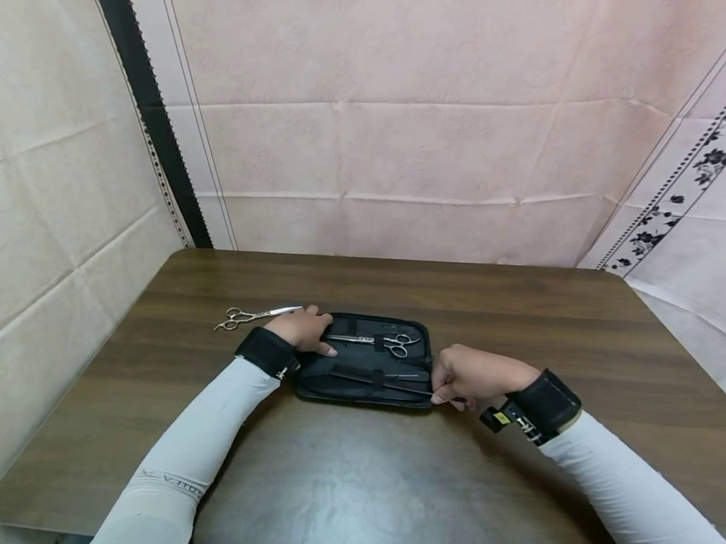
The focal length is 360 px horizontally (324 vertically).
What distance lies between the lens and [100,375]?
524 mm

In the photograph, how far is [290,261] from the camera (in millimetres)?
823

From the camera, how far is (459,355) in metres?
0.49

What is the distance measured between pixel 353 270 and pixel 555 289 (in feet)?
1.37

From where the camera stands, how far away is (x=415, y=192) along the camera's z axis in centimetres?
70.8

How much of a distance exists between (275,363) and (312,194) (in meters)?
0.40

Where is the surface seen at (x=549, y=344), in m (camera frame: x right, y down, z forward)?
(0.318, 0.138, 0.663)

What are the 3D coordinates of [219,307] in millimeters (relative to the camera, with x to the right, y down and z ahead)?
(-280, 77, 670)

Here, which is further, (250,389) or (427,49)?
(427,49)

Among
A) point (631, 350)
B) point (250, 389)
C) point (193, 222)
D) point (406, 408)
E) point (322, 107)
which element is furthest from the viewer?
point (193, 222)

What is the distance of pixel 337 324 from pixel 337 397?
0.16 m

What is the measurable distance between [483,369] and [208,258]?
0.64 metres

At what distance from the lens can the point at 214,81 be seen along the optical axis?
56.4 centimetres

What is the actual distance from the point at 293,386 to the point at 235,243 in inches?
16.81

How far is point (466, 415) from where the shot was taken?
0.53 metres

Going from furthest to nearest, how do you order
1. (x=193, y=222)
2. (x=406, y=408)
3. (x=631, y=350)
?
(x=193, y=222) > (x=631, y=350) > (x=406, y=408)

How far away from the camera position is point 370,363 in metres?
0.58

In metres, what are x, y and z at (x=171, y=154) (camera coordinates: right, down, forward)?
(-0.362, -0.248, 0.643)

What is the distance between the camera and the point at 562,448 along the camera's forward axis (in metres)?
0.42

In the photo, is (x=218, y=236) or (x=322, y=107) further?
(x=218, y=236)

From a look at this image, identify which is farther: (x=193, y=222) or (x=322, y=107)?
(x=193, y=222)

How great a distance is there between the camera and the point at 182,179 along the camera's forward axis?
26.85 inches

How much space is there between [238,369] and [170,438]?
4.33 inches
